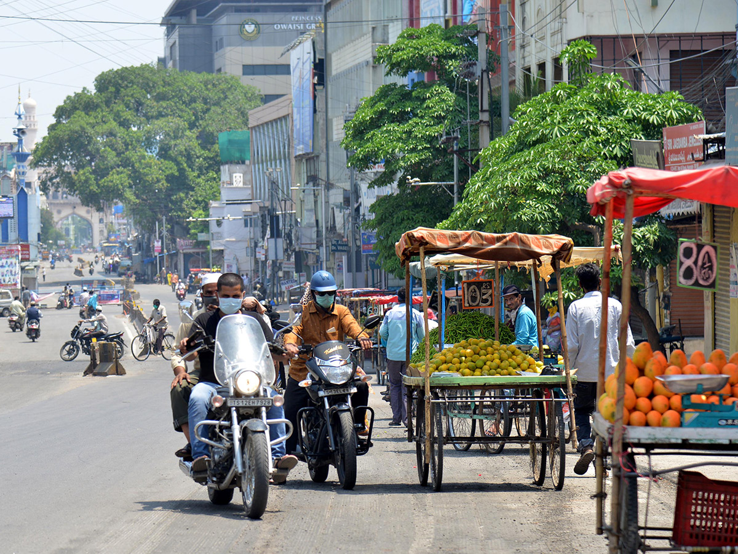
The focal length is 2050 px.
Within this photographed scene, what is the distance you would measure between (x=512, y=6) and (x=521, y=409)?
41.4 metres

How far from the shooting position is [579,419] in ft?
55.9

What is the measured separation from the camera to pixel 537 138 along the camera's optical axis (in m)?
35.6

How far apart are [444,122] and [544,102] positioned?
2212 centimetres

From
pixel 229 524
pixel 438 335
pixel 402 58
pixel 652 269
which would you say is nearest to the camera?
pixel 229 524

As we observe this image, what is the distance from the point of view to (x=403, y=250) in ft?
52.3

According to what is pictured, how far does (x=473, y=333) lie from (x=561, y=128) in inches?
604

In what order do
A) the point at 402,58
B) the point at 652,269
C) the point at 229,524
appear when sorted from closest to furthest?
the point at 229,524 < the point at 652,269 < the point at 402,58

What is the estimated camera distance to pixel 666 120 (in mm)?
33875

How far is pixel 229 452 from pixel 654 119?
21.4 meters

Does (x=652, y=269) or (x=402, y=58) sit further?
(x=402, y=58)

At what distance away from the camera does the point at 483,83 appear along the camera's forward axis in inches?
1971

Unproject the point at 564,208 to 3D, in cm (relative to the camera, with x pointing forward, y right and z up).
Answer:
(3406, 326, 113)

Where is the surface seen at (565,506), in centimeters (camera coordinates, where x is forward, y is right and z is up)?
(1426, 137, -160)

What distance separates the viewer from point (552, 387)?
51.6ft

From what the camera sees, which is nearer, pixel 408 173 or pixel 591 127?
pixel 591 127

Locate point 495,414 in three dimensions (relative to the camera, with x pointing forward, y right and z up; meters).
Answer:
(19.11, 1.18, -1.28)

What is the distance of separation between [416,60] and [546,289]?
73.7 ft

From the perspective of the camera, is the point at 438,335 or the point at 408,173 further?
the point at 408,173

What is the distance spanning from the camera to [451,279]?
2350 inches

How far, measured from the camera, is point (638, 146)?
2867 cm

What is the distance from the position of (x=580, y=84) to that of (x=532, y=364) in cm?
2118

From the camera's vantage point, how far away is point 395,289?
2933 inches
